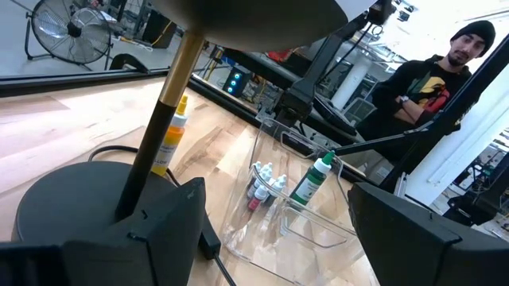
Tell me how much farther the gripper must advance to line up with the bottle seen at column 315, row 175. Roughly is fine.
Estimated 25 cm.

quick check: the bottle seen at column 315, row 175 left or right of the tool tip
Right for the bottle seen at column 315, row 175.

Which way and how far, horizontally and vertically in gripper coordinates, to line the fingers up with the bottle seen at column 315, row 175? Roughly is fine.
Go 8 cm right and 12 cm down.

